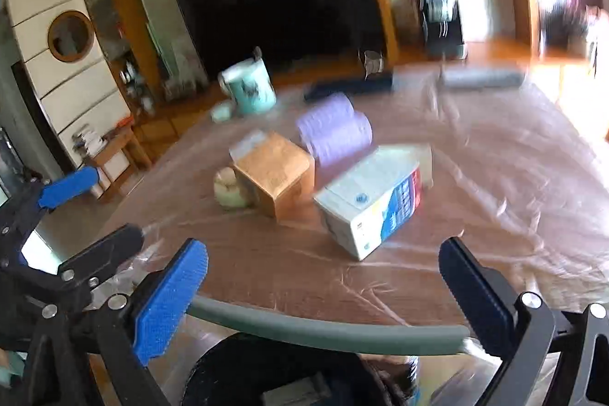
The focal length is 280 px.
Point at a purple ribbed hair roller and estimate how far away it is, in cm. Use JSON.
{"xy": [348, 138], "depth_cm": 31.3}
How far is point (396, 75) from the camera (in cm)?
46.5
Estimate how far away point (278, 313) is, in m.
0.18
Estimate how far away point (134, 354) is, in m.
0.04
